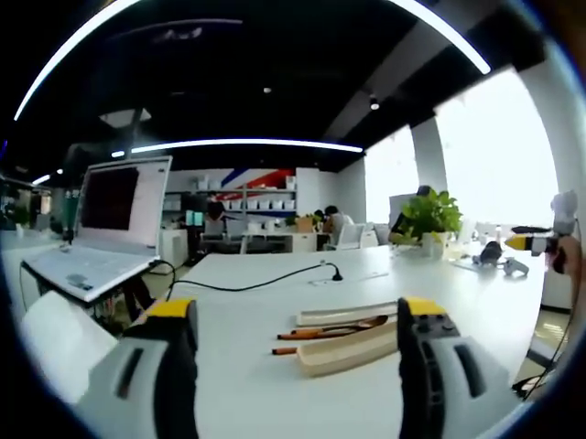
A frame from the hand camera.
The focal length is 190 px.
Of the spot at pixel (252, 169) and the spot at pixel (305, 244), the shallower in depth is the spot at pixel (305, 244).
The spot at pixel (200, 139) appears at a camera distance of 3.28 m.
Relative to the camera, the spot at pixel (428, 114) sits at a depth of 2.21 m.
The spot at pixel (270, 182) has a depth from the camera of 5.21 m.
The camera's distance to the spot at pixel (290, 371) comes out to 0.19 m.
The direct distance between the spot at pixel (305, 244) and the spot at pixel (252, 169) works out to 3.12 m.
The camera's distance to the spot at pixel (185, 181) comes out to 4.55 m.
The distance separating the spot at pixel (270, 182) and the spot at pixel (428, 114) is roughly 4.20 m.
